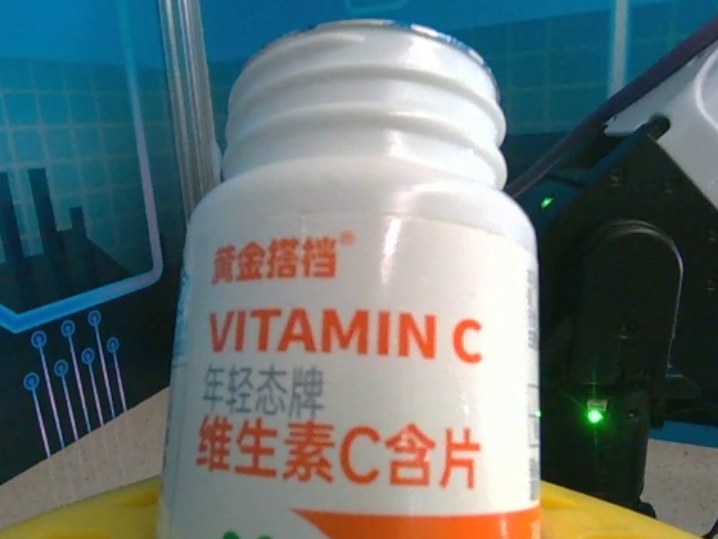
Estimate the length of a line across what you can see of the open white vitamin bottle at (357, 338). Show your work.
True size ≈ 3.9 cm
Edges: (175, 338), (538, 338)
Size in the image = 538 - 175 = 363 px
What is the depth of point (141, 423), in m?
0.689
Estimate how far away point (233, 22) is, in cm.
73.3
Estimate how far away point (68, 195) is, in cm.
63.6
